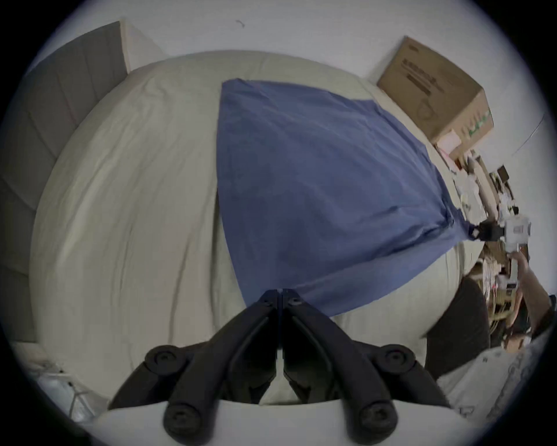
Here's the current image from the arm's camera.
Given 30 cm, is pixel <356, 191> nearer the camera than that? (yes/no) Yes
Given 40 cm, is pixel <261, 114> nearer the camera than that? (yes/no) Yes
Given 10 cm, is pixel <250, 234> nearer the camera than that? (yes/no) No
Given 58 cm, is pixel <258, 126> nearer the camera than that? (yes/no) Yes
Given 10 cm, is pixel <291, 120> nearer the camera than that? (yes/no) No
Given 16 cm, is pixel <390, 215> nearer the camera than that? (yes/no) No
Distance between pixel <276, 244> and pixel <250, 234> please 3.0 cm
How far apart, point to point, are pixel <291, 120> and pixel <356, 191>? 17.1 cm
